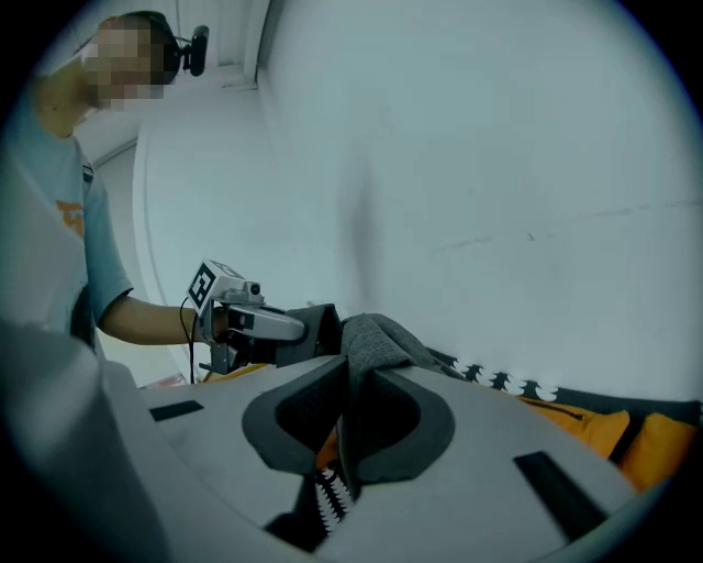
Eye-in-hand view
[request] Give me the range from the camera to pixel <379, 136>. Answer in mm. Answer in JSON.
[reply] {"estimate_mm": 340}
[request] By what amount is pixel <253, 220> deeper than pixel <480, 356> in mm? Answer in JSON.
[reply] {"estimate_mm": 681}
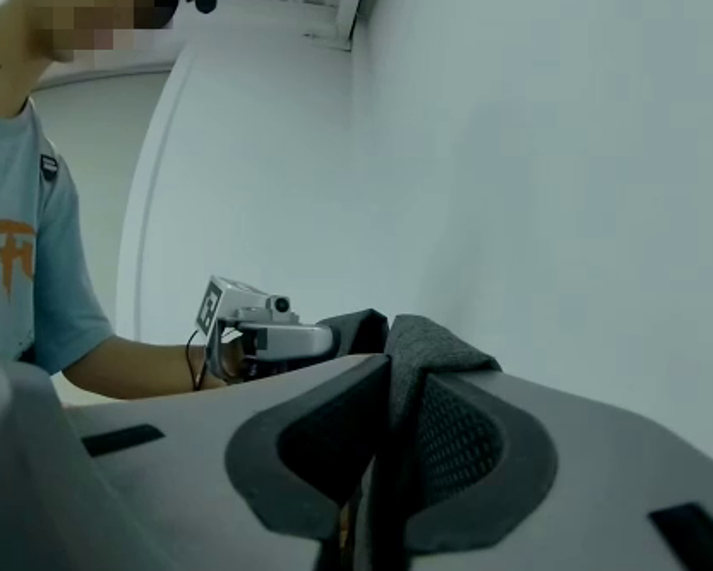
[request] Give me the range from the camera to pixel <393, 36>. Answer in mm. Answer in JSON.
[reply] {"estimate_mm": 747}
